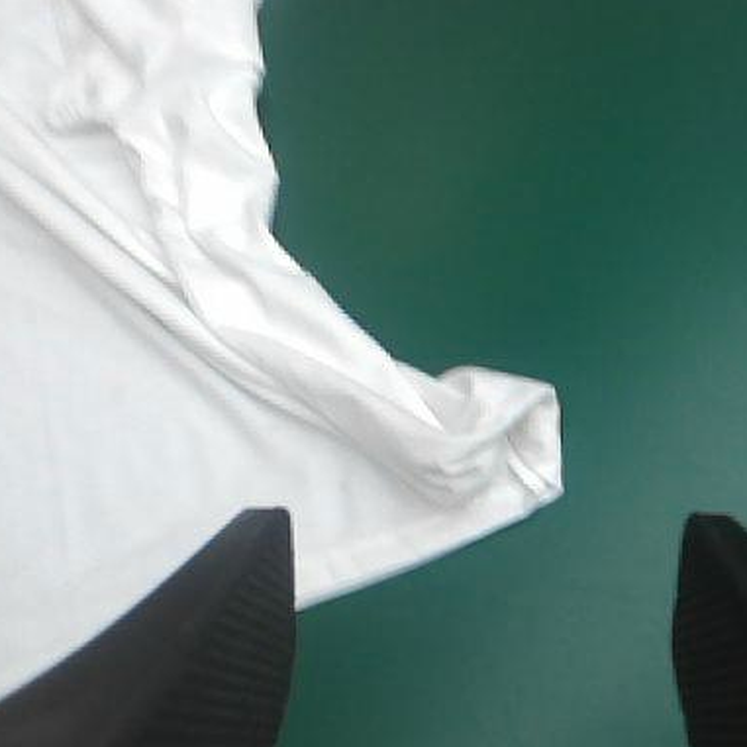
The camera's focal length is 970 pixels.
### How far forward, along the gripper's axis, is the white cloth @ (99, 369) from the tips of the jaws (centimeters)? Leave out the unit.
37.2

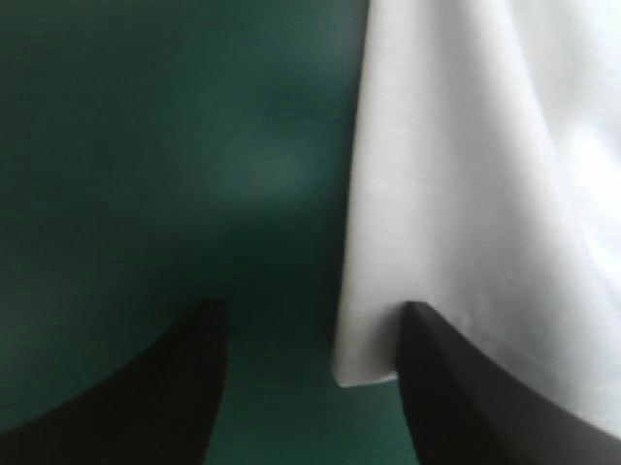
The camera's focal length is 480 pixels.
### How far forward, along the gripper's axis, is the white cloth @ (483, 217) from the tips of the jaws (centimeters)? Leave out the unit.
0.7

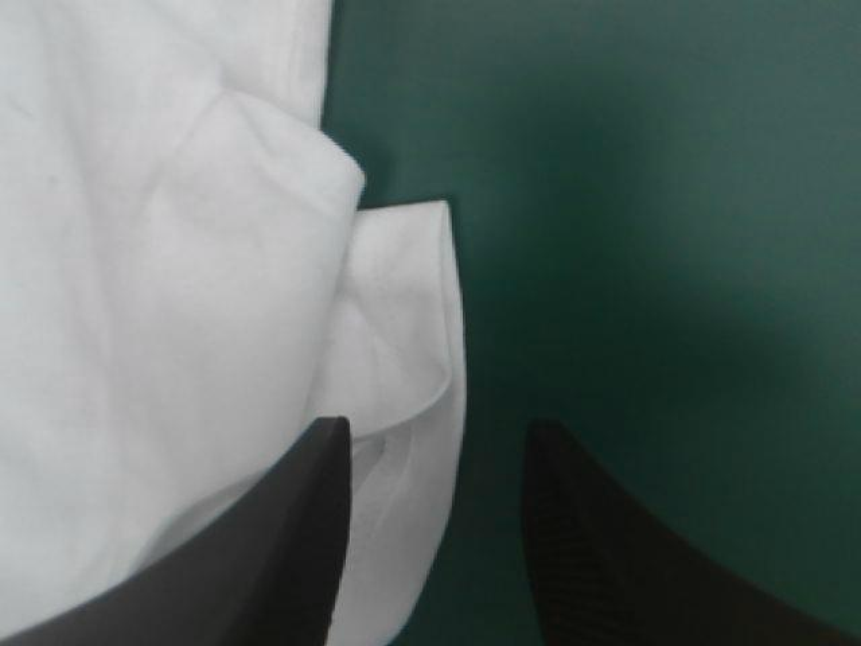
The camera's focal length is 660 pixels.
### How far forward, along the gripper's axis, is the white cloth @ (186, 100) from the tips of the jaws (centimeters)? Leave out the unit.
4.3

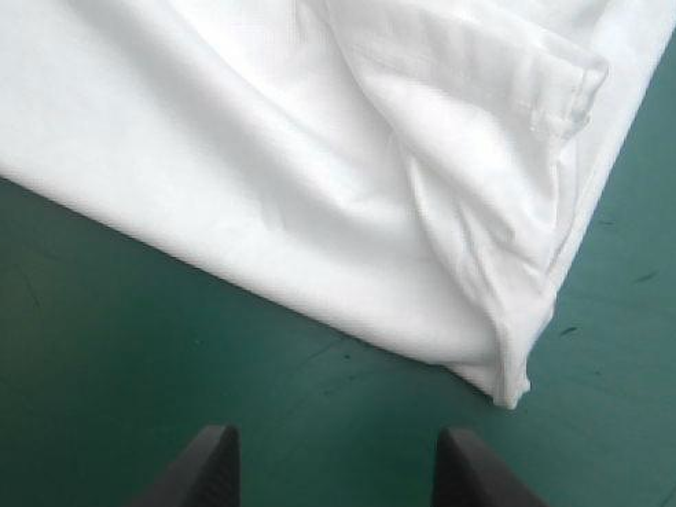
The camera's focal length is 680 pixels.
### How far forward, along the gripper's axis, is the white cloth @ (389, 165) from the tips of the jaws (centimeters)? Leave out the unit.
14.6

